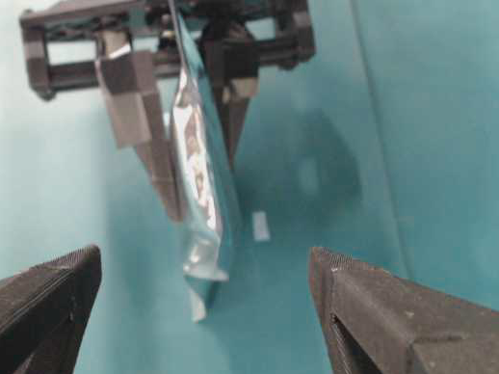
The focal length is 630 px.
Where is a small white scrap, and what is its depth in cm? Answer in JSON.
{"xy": [261, 227], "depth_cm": 39.6}
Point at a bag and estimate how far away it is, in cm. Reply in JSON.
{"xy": [199, 193], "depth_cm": 26.4}
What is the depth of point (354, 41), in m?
0.436
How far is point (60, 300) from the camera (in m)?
0.126
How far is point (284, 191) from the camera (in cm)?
40.3
